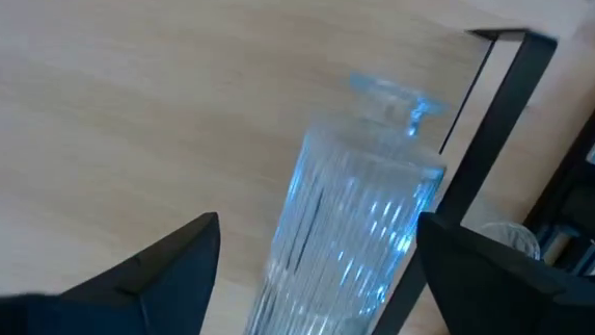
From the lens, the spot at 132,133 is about 0.154 m away.
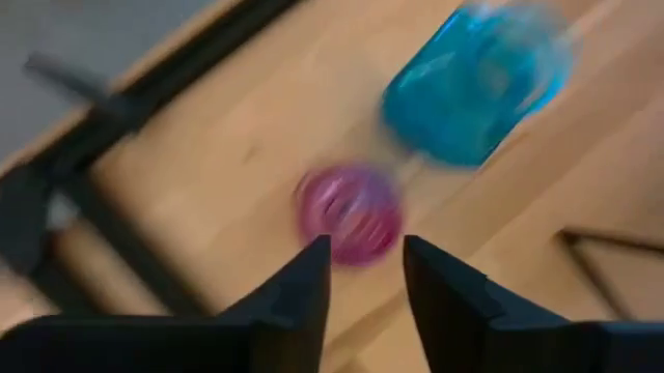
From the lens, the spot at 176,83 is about 0.247 m away.
